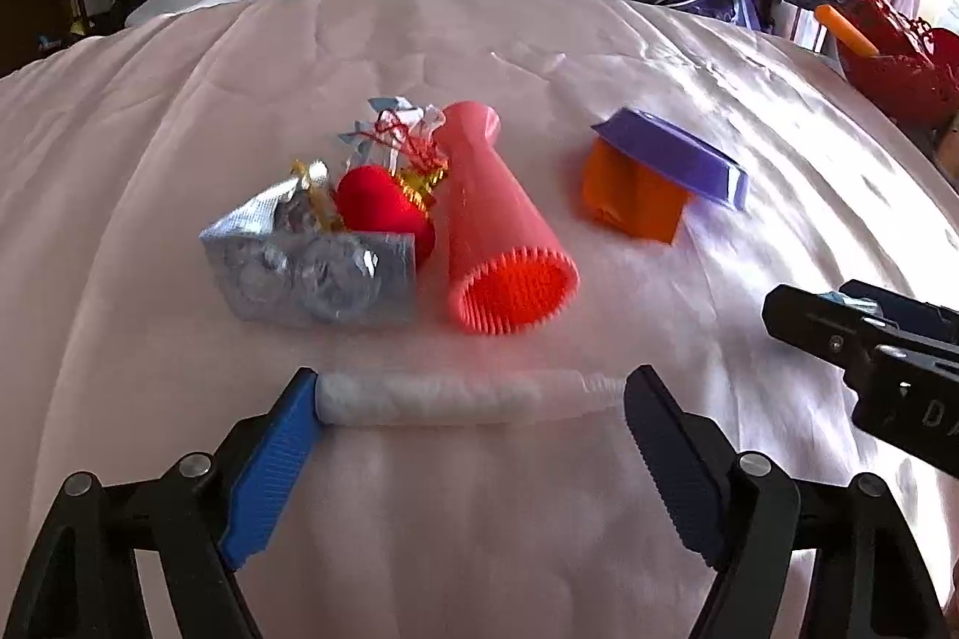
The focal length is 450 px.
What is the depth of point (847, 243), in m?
0.182
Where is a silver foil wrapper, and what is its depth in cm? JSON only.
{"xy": [308, 267], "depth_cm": 11.3}
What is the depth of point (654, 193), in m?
0.157
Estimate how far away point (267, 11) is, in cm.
29.5
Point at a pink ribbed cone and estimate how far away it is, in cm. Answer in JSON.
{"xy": [499, 230], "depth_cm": 12.1}
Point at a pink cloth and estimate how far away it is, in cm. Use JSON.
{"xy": [109, 194], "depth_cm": 15.5}
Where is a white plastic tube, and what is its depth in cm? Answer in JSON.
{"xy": [433, 401], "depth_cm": 11.3}
